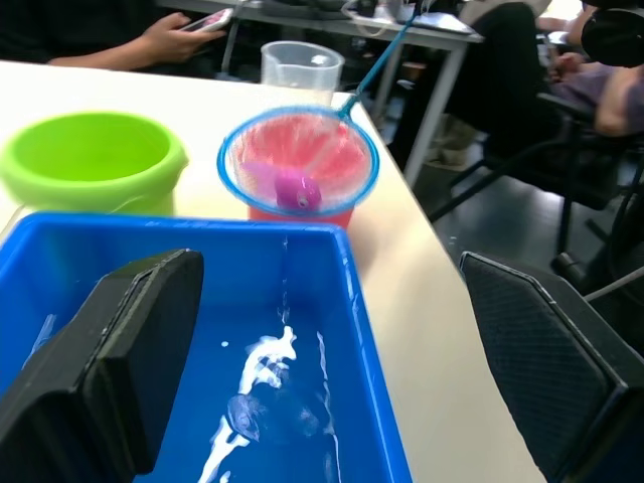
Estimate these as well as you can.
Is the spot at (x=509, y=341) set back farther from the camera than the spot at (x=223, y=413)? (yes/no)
no

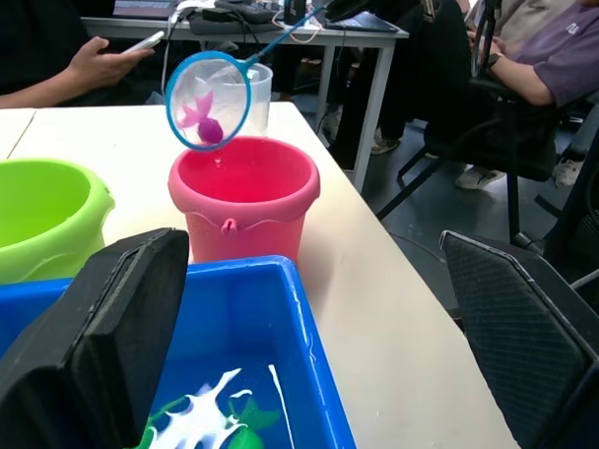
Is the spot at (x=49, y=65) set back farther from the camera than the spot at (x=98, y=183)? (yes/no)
yes

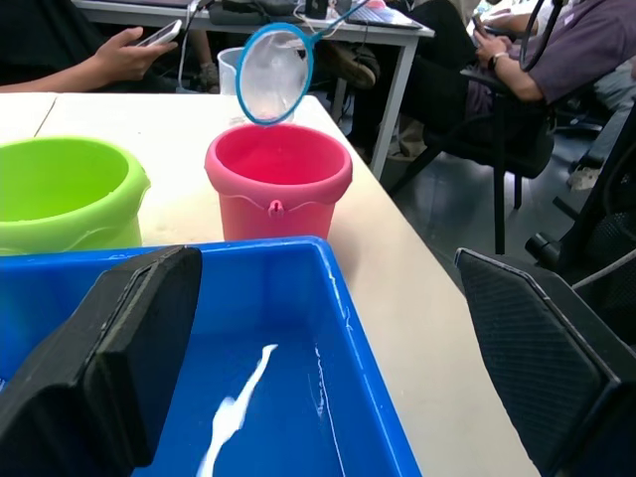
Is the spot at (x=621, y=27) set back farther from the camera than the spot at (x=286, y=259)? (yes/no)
yes

